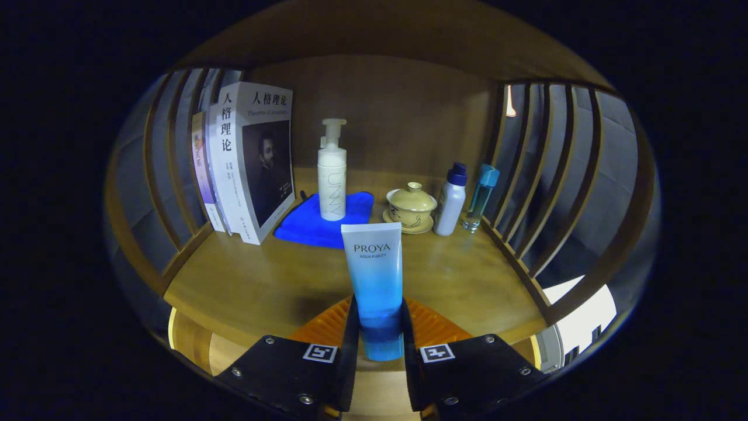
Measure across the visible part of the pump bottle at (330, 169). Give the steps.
True size ~ 4.1 cm
Edges: (317, 169), (346, 169)
Apparent size = 346 - 317 = 29 px
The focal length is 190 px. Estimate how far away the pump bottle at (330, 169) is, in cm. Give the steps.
Distance from the camera = focal length * true size / apparent size = 190 * 4.1 / 29 = 26.9 cm
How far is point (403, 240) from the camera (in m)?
0.30
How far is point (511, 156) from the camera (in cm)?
28.2
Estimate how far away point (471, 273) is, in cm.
23.7
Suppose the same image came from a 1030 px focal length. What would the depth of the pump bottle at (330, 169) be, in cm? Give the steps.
Distance from the camera = focal length * true size / apparent size = 1030 * 4.1 / 29 = 145.6 cm
